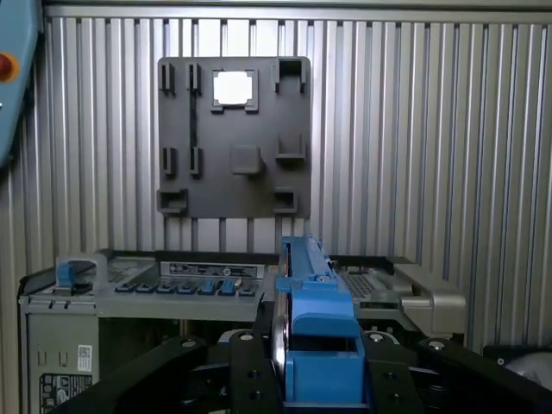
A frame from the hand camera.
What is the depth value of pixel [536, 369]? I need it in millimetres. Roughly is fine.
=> 453 mm
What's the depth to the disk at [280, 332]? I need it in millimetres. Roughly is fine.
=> 104 mm
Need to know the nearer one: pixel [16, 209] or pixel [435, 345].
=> pixel [435, 345]
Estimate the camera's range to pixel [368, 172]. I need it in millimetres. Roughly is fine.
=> 468 mm
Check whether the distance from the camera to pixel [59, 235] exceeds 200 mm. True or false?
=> true
